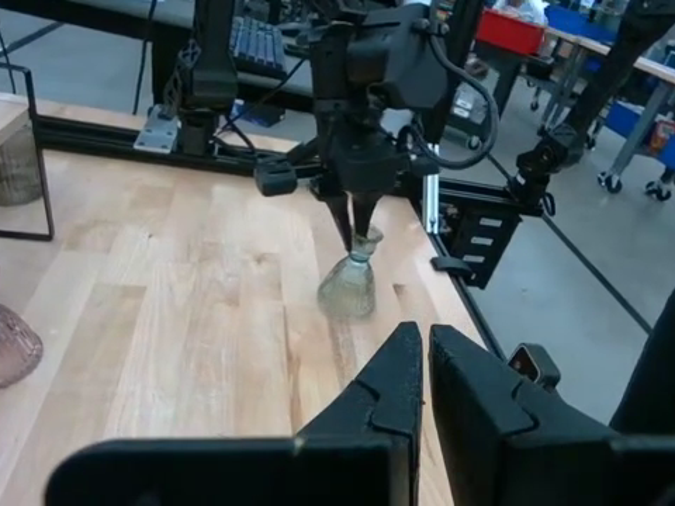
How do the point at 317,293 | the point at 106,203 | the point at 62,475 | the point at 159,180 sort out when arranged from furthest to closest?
the point at 159,180
the point at 106,203
the point at 317,293
the point at 62,475

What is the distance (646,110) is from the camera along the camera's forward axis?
375.6 centimetres

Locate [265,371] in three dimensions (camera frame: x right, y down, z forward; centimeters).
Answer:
(-6.6, 11.0, 42.8)

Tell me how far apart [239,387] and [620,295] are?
262.0 centimetres

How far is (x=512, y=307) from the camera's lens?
2.170 m

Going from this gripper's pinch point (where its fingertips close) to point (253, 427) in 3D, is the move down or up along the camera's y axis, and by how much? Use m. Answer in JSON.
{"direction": "down", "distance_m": 0.123}

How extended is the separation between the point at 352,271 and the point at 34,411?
303mm

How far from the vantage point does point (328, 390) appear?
1.393ft

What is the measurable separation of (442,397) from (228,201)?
608 millimetres

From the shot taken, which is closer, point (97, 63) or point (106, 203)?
point (106, 203)

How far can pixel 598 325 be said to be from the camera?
2177 mm

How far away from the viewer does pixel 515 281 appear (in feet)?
7.785

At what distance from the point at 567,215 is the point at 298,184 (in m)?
3.005

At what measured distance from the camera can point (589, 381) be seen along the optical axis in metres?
1.824

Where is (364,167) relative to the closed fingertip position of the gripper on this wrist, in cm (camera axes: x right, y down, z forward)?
(0.4, -9.4, 28.8)

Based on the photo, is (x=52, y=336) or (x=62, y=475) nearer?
(x=62, y=475)

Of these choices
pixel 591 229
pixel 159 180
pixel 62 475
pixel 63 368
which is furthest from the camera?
pixel 591 229

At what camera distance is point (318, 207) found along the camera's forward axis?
2.310ft

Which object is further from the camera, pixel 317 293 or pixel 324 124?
pixel 317 293

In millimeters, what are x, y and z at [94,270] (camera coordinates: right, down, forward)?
(-250, 18, 494)

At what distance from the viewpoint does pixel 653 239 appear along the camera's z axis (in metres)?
3.189

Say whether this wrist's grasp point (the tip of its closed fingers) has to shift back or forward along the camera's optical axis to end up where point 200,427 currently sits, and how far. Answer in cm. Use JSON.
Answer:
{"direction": "forward", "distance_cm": 26.1}

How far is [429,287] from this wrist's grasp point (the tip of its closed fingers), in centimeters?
49.6

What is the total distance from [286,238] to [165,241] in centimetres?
14.7

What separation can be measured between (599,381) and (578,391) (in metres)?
0.152

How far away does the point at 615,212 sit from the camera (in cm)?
345.6

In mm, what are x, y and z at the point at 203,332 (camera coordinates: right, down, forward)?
(-129, 77, 453)
